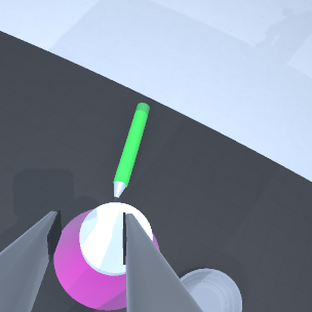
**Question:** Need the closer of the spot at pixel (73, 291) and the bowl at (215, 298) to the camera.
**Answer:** spot at pixel (73, 291)

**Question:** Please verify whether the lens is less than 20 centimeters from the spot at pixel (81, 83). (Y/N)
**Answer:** N

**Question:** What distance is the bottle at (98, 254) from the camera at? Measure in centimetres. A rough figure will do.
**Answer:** 12

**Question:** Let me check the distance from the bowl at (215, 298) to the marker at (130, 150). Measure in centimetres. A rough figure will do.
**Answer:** 19

